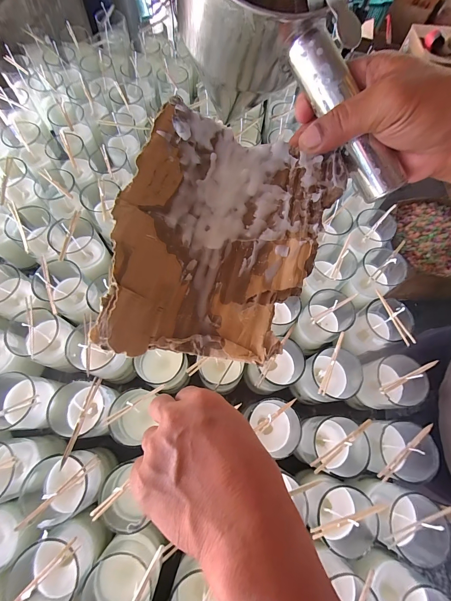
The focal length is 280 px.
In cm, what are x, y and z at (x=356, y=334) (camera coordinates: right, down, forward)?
(20.8, 5.4, 45.0)

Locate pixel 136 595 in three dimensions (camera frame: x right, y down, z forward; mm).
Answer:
(-85, 284, 272)

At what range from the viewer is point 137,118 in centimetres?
61.0

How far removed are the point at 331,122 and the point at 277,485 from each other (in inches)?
9.17

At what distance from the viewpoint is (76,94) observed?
59.3 centimetres

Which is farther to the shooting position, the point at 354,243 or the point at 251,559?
the point at 354,243

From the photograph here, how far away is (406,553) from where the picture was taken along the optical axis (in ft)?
1.023

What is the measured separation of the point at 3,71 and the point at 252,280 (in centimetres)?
77.2

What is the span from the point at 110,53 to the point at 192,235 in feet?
2.406

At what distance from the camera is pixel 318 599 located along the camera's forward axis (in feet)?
0.453

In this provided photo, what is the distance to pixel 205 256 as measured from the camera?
0.175 m

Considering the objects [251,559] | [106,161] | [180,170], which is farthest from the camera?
[106,161]

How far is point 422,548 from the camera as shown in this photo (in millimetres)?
310

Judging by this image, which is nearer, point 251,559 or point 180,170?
point 251,559

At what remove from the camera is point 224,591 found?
0.138 meters

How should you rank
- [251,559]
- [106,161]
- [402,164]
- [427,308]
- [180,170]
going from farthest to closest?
[427,308]
[106,161]
[402,164]
[180,170]
[251,559]

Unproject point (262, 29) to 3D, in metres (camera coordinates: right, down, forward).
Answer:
(0.024, -0.178, 0.187)

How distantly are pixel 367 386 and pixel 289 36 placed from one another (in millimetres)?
420

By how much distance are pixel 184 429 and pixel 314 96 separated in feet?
0.833

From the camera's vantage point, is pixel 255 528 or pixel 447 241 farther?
pixel 447 241

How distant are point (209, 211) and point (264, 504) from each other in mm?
175

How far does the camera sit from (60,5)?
0.783 meters

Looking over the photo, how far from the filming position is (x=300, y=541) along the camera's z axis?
150 millimetres
